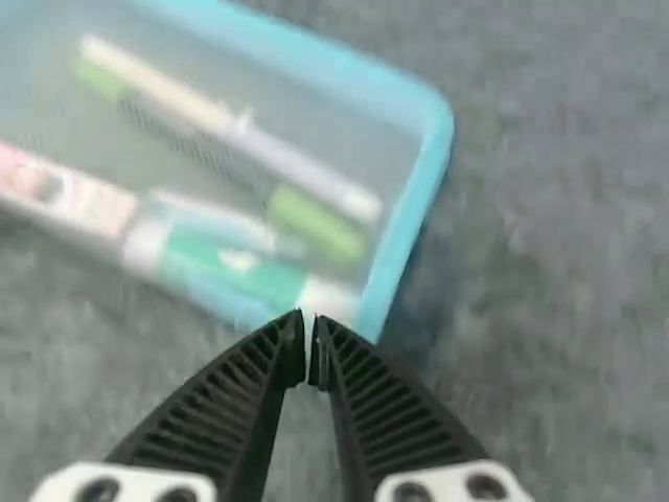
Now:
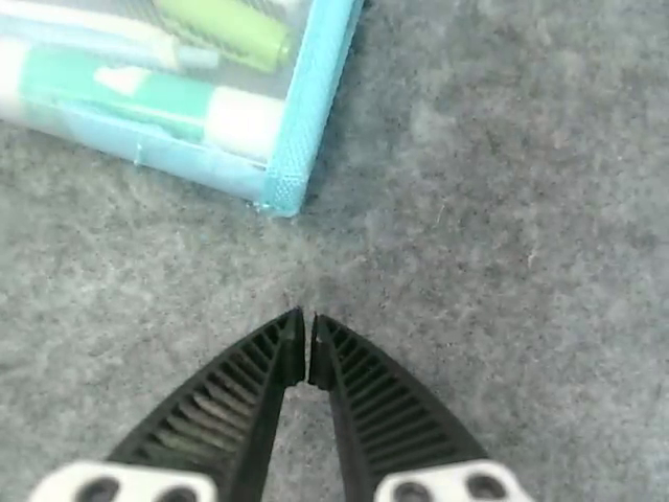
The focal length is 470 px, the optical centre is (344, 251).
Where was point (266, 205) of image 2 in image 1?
hidden
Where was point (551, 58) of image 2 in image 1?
[566, 286]
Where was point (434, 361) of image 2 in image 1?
out of view
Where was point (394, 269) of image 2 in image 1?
hidden
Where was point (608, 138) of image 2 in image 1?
[614, 358]
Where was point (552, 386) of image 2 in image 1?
out of view
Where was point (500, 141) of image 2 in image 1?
[524, 347]
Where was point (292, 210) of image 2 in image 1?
hidden
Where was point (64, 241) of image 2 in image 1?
[152, 377]
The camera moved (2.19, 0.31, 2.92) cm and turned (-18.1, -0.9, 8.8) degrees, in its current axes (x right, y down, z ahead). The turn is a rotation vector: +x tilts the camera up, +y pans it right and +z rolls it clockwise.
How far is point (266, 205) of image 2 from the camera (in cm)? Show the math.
Same point in image 1: hidden, so can't triangulate
Depth: about 12.4 cm
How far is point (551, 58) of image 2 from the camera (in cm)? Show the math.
Same point in image 1: (566, 286)
Lens distortion: small
Without the rotation = (566, 286) rotated by (18.1, 0.9, -8.8) degrees = (575, 98)
Disparity in y = 98 - 58 = 40 px
Pixels from centre = 98 - 251 = -153 px
Depth = (focal length * move down - pixels from centre * move ahead) / disparity = (470 * 0.31 - (-153) * 2.92) / 40 = (145.7 - (-446.76)) / 40 = 592.46 / 40 = 14.8 cm
